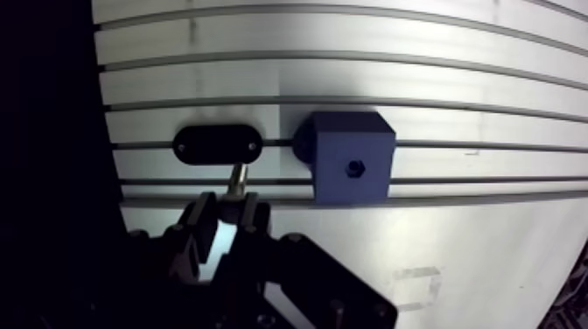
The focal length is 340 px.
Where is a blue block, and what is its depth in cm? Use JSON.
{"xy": [346, 138], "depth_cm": 30.5}
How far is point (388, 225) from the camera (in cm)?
42.1
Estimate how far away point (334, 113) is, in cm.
35.2
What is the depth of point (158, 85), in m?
0.347
